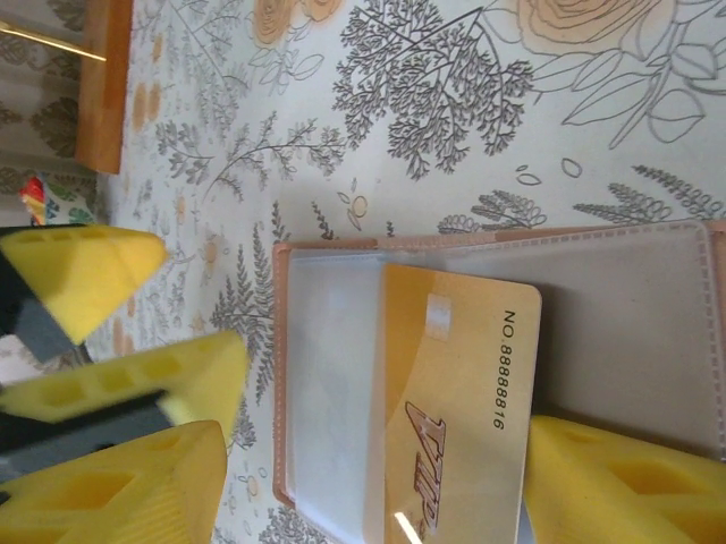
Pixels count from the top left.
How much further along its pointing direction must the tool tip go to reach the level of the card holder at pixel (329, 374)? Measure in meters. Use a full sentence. The approach depth from the fingertips to the card holder at pixel (329, 374) is about 0.055 m.
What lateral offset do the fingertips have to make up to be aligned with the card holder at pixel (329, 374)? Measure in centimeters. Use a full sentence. Lining my fingers up with the card holder at pixel (329, 374) takes a sideways move of 1.3 cm left.
